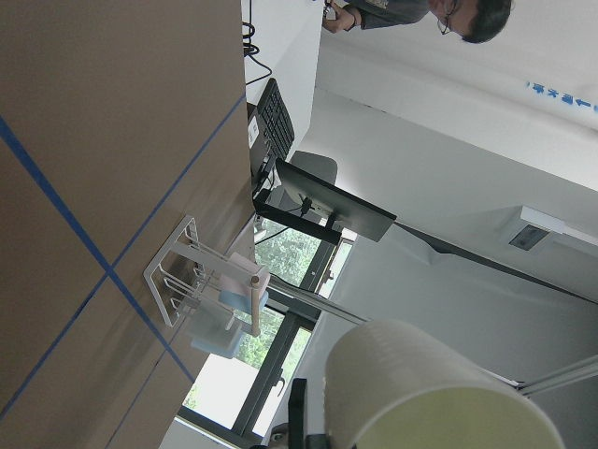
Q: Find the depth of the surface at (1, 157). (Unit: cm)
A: Somewhere near 36.4 centimeters.
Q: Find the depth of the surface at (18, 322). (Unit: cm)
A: Somewhere near 46.4 centimeters.
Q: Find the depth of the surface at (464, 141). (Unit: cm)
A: Somewhere near 225.2 centimeters.
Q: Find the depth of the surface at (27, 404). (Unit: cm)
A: Somewhere near 53.7 centimeters.
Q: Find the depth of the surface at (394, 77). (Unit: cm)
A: Somewhere near 243.2 centimeters.
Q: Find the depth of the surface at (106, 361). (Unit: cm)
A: Somewhere near 69.4 centimeters.
